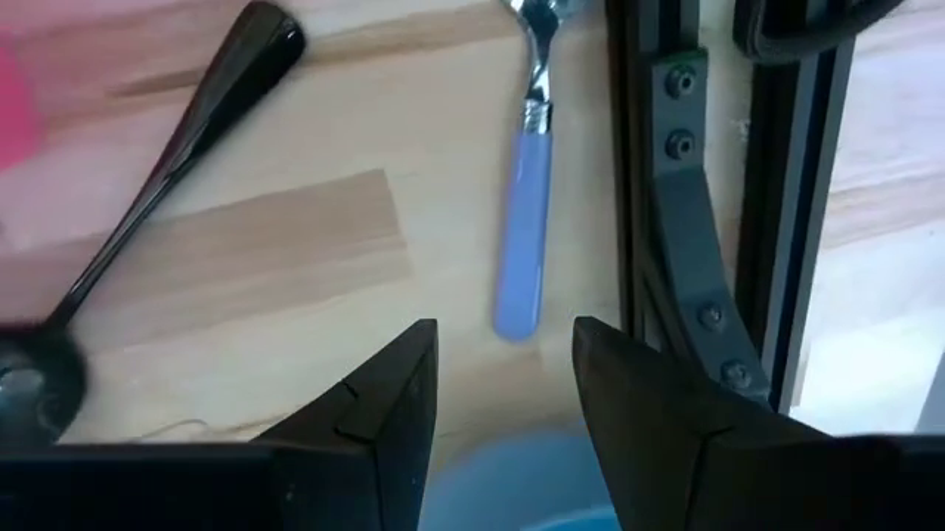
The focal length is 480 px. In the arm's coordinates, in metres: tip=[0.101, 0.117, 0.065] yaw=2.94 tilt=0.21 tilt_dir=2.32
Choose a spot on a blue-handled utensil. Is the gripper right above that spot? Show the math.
Blue-handled utensil: at (529, 204)
Spot straight below the gripper: (464, 217)
Error right in the picture ≈ 0.022 m
Error up in the picture ≈ 0.006 m
Picture right, in the arm's axes = (cos(yaw), sin(yaw)) = (cos(2.94), sin(2.94)) = (-0.980, 0.200)
Picture up, in the arm's axes = (-sin(yaw), cos(yaw)) = (-0.200, -0.980)
Move = error right × picture right + error up × picture up = 0.022 × (-0.980, 0.200) + 0.006 × (-0.200, -0.980) = (-0.023, -0.001) m
New position = tip + move = (0.101, 0.117) + (-0.023, -0.001) = (0.078, 0.116) m
Length of the move = √((-0.023)² + (-0.001)²) = 0.023 m
Lined up (within 0.02 m)? 0.023 ≥ 0.02, so no
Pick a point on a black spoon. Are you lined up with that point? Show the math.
Black spoon: at (263, 43)
Spot straight below the gripper: (464, 217)
Error right in the picture ≈ -0.059 m
Error up in the picture ≈ 0.059 m
Picture right, in the arm's axes = (cos(yaw), sin(yaw)) = (cos(2.94), sin(2.94)) = (-0.980, 0.200)
Picture up, in the arm's axes = (-sin(yaw), cos(yaw)) = (-0.200, -0.980)
Move = error right × picture right + error up × picture up = -0.059 × (-0.980, 0.200) + 0.059 × (-0.200, -0.980) = (0.046, -0.070) m
New position = tip + move = (0.101, 0.117) + (0.046, -0.070) = (0.147, 0.047) m
Length of the move = √(0.046² + (-0.070)²) = 0.084 m
Lined up (within 0.02 m)? 0.084 ≥ 0.02, so no
